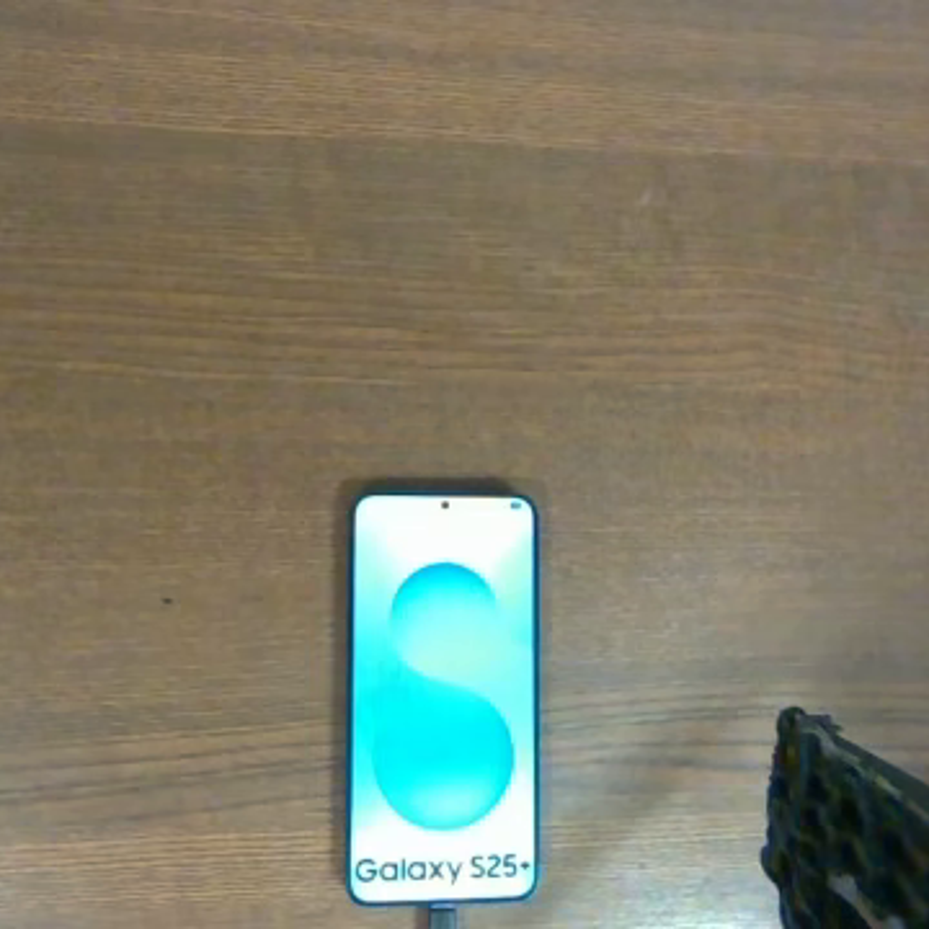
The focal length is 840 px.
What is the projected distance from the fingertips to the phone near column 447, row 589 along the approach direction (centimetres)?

20.6

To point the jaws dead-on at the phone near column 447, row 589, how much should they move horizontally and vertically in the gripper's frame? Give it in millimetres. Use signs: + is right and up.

[+24, -118]

